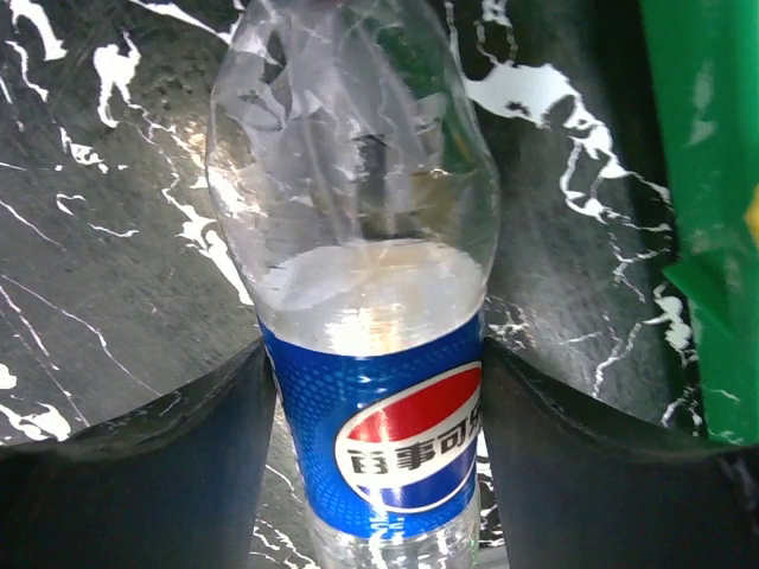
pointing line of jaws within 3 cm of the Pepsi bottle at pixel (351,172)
no
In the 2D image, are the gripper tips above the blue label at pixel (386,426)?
yes
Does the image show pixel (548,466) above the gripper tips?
no
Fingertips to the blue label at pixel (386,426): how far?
0.036 m
